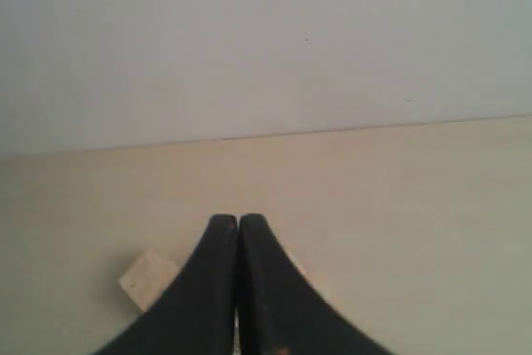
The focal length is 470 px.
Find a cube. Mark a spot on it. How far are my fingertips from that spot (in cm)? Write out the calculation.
Where the fingertips would meet: pixel (241, 249), depth ~ 12.0 cm
Cube: pixel (147, 279), depth ~ 60.3 cm
Forward = object depth - fingertip depth = 60.3 - 12.0 = 48.3 cm
Right of the fingertips ~ -11.4 cm
Down from the fingertips ~ 17.3 cm
Distance = sqrt(forward**2 + right**2 + down**2) = sqrt(48.3**2 + (-11.4)**2 + 17.3**2) = 52.6 cm
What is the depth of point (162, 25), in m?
0.588
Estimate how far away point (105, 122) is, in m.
0.783
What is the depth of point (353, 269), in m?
0.526
